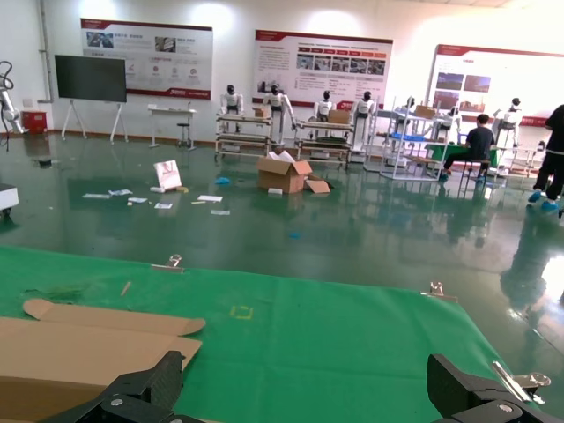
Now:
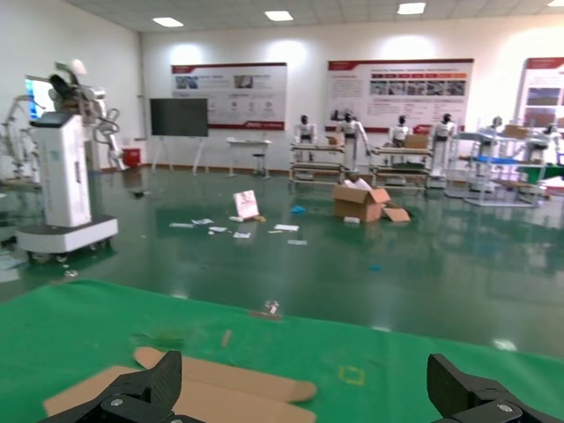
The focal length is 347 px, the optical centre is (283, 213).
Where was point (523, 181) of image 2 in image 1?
[429, 157]
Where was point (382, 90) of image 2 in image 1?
[308, 64]
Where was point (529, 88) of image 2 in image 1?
[438, 72]
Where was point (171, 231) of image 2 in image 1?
[85, 202]
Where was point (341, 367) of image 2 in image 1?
[233, 306]
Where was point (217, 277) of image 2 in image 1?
[136, 248]
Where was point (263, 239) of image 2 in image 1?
[185, 209]
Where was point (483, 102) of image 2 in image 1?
[399, 83]
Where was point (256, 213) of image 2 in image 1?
[178, 184]
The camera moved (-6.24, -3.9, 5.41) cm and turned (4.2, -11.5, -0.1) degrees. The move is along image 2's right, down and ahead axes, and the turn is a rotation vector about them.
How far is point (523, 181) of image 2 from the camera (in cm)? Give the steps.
Match in image 1: (429, 157)
Lens distortion: small
With the camera's turn undone = (429, 157) rotated by (-4.2, 11.5, 0.1) degrees = (518, 178)
Parallax in x = 518 - 523 = -5 px, too small to triangulate
Estimated depth ~ 560.3 cm
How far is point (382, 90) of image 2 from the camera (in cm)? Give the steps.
Match in image 1: (308, 64)
Lens distortion: small
With the camera's turn undone = (308, 64) rotated by (-4.2, 11.5, 0.1) degrees = (379, 89)
Parallax in x = 379 - 382 = -3 px, too small to triangulate
Estimated depth ~ 668.9 cm
